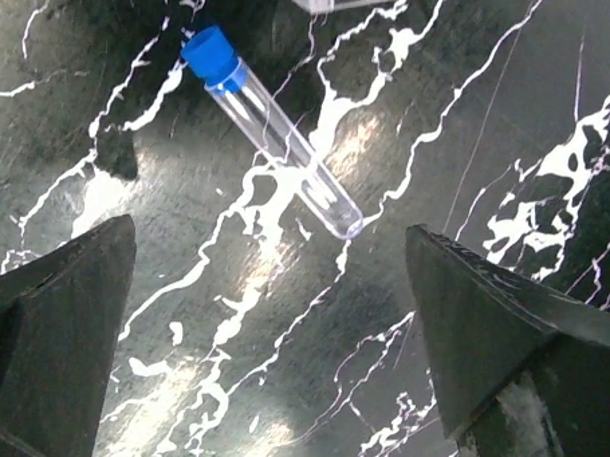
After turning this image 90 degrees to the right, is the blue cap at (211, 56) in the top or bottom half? top
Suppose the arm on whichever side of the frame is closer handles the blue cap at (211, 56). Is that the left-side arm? yes
